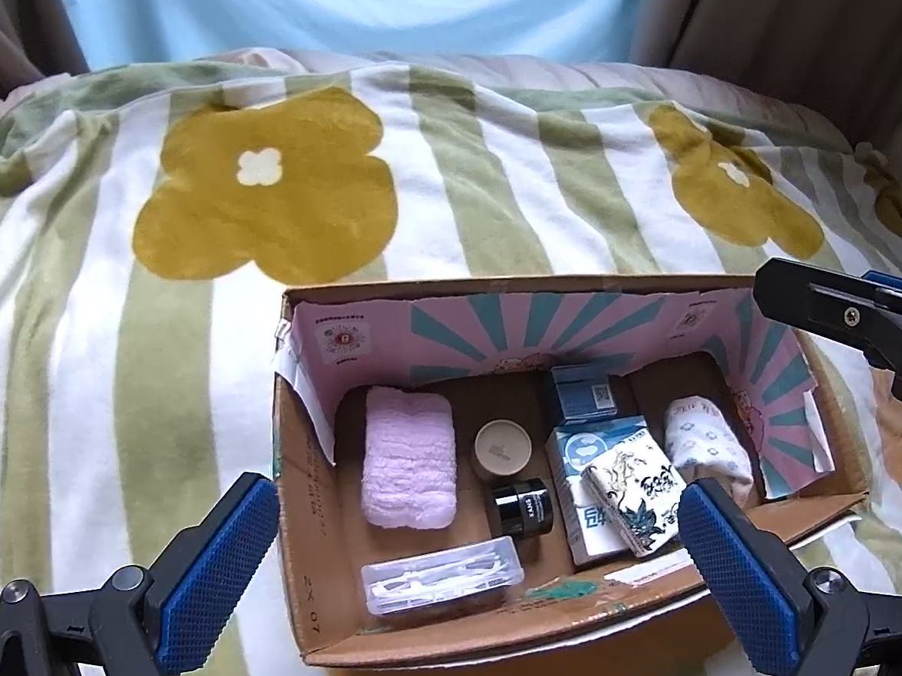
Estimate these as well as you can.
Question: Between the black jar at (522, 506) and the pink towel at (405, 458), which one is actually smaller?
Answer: The black jar

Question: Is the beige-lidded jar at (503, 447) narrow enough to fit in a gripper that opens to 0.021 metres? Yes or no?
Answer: No

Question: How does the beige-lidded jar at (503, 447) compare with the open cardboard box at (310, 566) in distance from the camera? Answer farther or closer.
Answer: Farther

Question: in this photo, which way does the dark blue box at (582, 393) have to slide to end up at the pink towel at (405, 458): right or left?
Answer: Left

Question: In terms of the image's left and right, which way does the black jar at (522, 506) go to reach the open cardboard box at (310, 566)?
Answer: Left

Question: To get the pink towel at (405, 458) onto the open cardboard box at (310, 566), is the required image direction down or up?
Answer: Down

